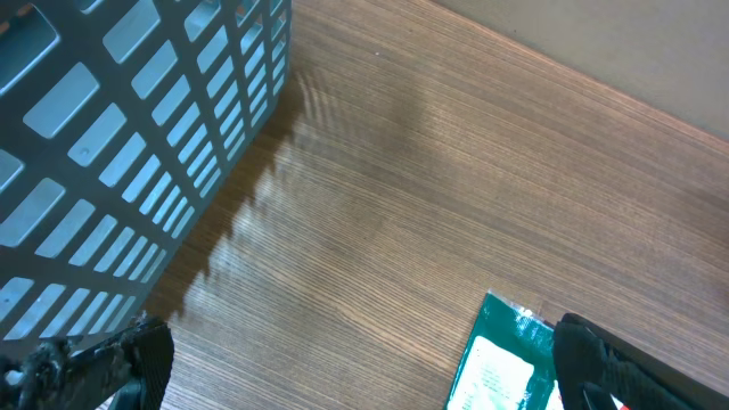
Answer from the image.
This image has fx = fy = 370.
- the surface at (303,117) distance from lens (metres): 0.377
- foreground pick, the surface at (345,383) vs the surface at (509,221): surface at (345,383)
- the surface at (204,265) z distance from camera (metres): 0.315
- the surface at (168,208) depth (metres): 0.236
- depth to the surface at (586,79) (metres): 0.440
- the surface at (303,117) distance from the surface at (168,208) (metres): 0.179
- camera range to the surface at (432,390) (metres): 0.302
